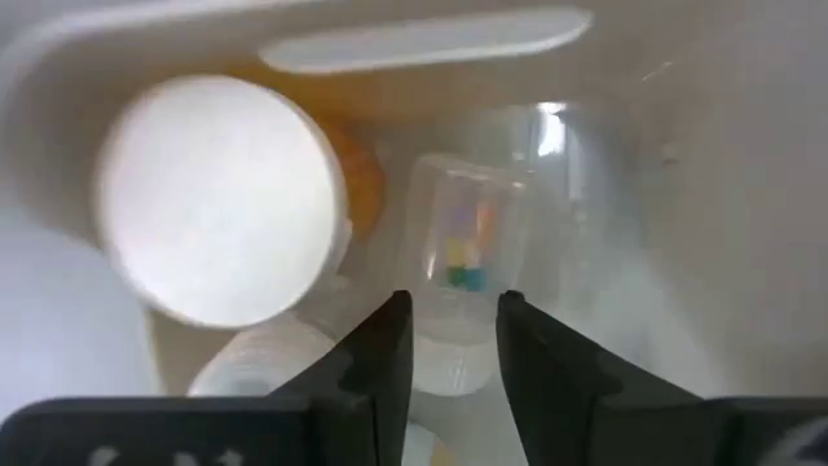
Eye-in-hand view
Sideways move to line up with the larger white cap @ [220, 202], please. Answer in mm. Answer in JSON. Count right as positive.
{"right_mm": -47}
